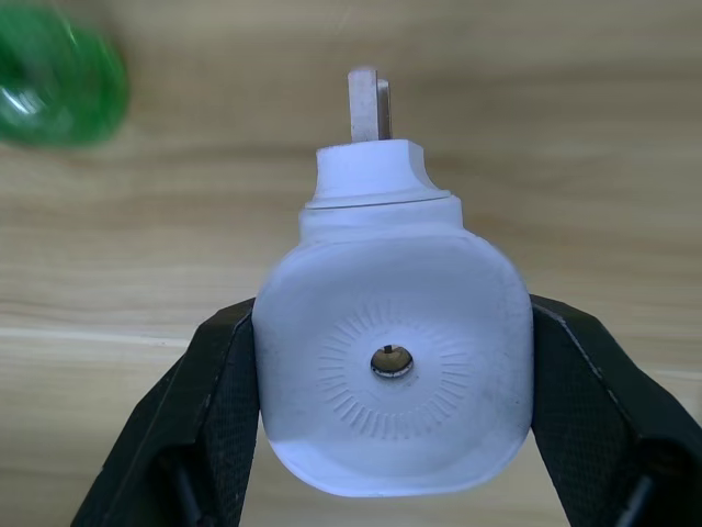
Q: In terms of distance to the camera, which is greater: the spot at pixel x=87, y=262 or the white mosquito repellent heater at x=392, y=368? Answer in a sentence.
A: The spot at pixel x=87, y=262 lies farther out.
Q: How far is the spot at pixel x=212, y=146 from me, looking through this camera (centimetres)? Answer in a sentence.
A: Its depth is about 16.3 cm.
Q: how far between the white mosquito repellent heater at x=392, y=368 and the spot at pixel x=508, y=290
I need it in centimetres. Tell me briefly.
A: roughly 2.8 cm
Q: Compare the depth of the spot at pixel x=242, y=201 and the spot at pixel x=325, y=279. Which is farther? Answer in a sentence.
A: The spot at pixel x=242, y=201 is farther.
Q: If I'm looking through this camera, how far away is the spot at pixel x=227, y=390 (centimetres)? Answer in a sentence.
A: It's 7.0 cm away.
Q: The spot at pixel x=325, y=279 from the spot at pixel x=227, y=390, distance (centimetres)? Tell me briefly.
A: roughly 2.7 cm
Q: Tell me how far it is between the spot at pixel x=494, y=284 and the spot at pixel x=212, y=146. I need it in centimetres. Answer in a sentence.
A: It's about 12.4 cm.
